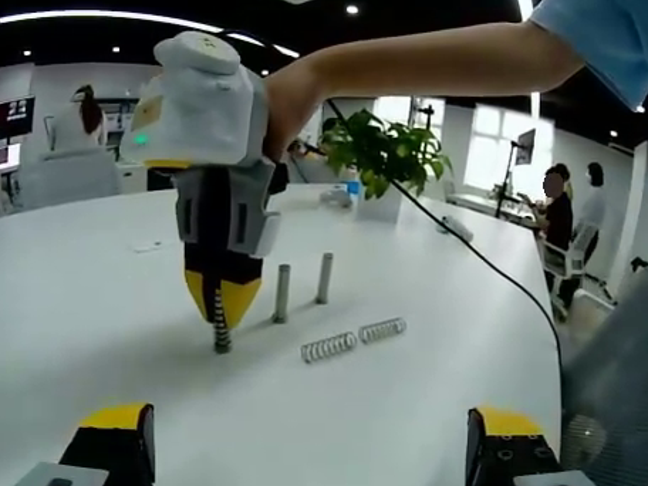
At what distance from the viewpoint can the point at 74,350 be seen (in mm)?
182

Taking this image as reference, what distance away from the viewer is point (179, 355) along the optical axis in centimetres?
21.4

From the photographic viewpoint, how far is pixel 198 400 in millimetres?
174

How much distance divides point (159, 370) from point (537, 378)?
35.8 centimetres

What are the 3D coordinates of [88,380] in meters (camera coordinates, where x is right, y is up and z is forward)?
(-0.180, -0.099, 0.158)

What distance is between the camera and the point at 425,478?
0.133 m

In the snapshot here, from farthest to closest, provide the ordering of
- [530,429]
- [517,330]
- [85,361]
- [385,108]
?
[385,108], [517,330], [85,361], [530,429]

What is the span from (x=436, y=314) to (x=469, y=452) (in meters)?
0.284

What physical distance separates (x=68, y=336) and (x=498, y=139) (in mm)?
5926

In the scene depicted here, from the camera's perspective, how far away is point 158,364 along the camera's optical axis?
19.9cm

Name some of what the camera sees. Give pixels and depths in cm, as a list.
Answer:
- potted plant (384, 154): 82.0 cm

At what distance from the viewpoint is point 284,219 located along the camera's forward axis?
2.390ft

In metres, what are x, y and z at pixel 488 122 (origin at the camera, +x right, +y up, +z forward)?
(3.041, 2.305, 4.692)

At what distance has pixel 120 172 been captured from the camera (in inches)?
91.29

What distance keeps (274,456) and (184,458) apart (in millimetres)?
55

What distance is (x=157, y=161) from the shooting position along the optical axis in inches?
5.41

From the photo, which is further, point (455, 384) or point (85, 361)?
point (455, 384)
